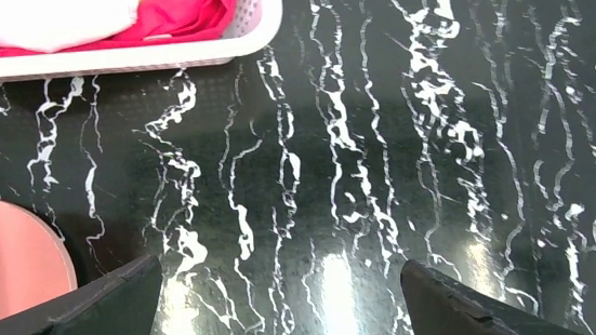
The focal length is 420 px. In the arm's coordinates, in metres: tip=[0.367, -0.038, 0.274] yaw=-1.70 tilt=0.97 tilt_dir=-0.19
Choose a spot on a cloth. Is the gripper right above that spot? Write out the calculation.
Cloth: at (190, 8)
Spot straight below the gripper: (256, 257)
Gap right in the picture ≈ -0.066 m
Gap up in the picture ≈ 0.222 m
Picture right, in the arm's axes = (cos(yaw), sin(yaw)) = (cos(-1.70), sin(-1.70)) = (-0.129, -0.992)
Picture up, in the arm's axes = (-sin(yaw), cos(yaw)) = (0.992, -0.129)
Move = gap right × picture right + gap up × picture up = -0.066 × (-0.129, -0.992) + 0.222 × (0.992, -0.129) = (0.229, 0.037) m
Goal = tip + move = (0.367, -0.038) + (0.229, 0.037) = (0.596, -0.001) m
Length of the move = √(0.229² + 0.037²) = 0.232 m
Lined up (within 0.02 m)? 0.232 ≥ 0.02, so no
